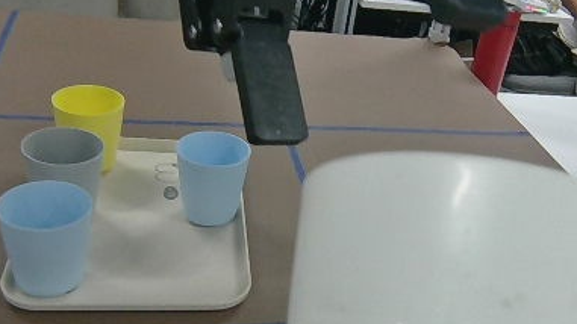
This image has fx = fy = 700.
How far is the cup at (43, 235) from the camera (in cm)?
62.7
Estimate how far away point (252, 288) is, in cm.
69.1
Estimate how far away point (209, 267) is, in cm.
70.4
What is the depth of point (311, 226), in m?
0.123
